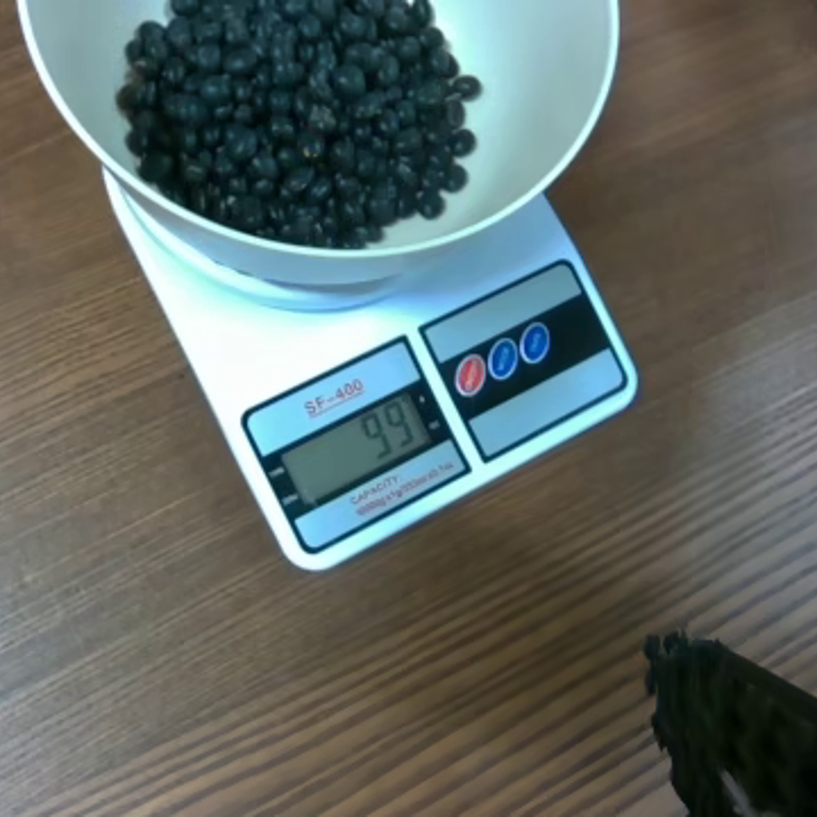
fingers to the white bowl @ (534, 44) forward along the approach axis (centimeters): 20
the display @ (377, 439) separation from fingertips (centimeters): 17
the white bowl horizontal offset from tool tip (centimeters; use signs: + is right): +7
fingertips to the white scale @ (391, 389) (centimeters): 18
